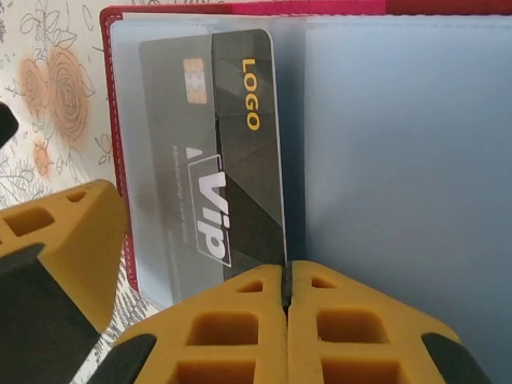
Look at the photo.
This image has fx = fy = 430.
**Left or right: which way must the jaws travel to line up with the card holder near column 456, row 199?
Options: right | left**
right

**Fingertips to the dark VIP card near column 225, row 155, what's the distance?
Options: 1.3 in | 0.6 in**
1.3 in

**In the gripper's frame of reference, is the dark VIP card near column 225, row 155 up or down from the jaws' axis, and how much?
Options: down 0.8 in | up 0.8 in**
up 0.8 in

